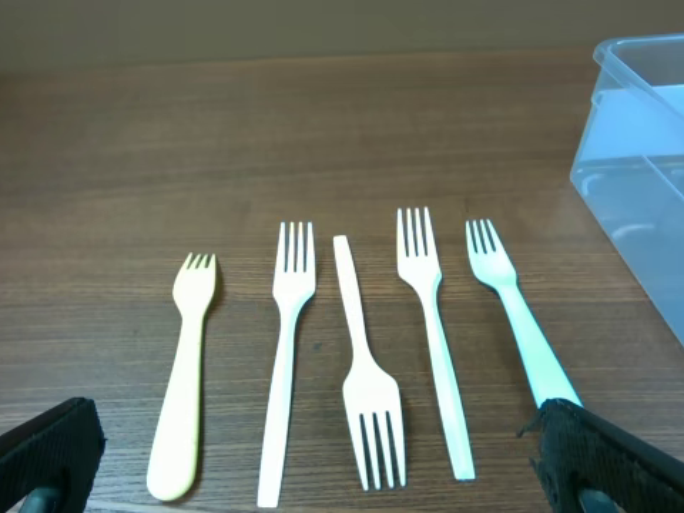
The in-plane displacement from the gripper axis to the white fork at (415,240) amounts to 2.5 inches to the right and 2.3 inches down.
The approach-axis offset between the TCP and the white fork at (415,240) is 8.8 inches.
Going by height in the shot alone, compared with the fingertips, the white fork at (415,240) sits higher.
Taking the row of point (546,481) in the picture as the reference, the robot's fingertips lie above it.
